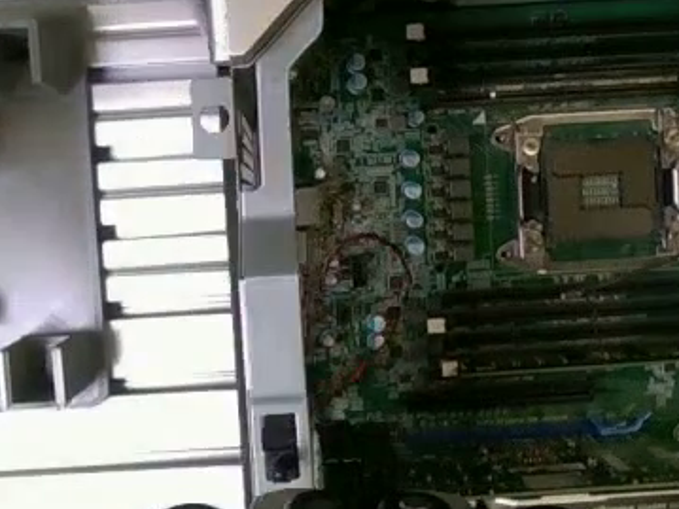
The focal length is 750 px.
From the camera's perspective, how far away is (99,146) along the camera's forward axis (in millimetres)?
362

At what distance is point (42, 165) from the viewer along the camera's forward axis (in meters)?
0.36

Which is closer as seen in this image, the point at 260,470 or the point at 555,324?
the point at 260,470

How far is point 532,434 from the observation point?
0.36m

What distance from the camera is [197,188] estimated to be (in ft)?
1.20

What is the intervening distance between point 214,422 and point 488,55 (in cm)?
22.3

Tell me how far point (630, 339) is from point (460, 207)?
10.5 cm

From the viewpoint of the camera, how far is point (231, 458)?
0.37 metres

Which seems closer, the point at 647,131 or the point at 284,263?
the point at 284,263

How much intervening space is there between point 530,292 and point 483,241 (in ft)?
0.11

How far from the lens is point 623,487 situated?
11.94 inches

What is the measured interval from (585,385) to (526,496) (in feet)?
0.29

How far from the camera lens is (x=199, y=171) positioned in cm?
36.6

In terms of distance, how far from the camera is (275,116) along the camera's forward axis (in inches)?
8.66

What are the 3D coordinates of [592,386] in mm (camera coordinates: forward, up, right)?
(371, -64, 122)

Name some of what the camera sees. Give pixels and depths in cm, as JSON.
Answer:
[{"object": "socket", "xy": [598, 188], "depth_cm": 36.5}]

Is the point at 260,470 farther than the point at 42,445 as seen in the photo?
No

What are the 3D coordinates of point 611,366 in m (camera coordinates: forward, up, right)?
(0.345, -0.050, 0.122)
